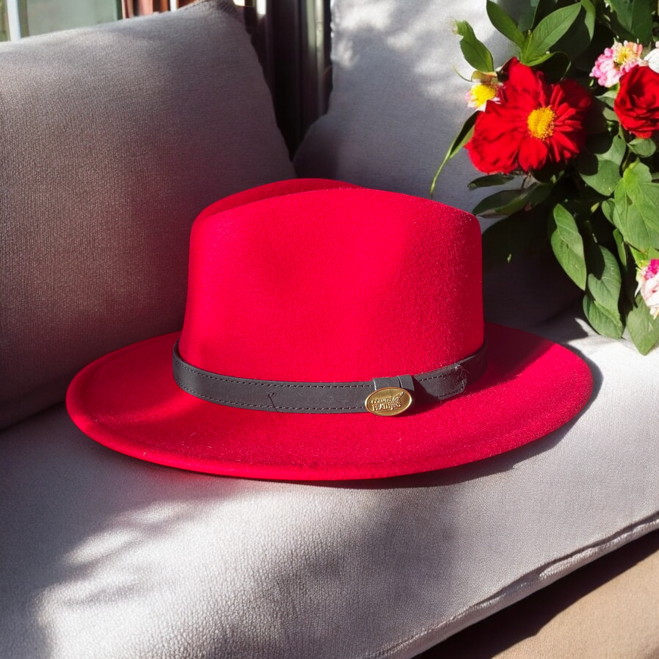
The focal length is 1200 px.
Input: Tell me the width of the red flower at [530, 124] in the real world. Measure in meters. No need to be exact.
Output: 0.10 meters
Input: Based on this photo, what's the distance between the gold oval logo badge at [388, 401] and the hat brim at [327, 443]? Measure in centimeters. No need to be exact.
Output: 5 centimeters
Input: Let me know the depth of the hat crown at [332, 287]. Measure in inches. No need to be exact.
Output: 30 inches
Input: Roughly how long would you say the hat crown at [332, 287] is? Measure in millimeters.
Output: 189 millimeters
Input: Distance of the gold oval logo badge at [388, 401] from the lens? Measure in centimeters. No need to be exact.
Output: 78 centimeters
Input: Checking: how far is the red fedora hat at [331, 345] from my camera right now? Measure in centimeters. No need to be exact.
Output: 78 centimeters
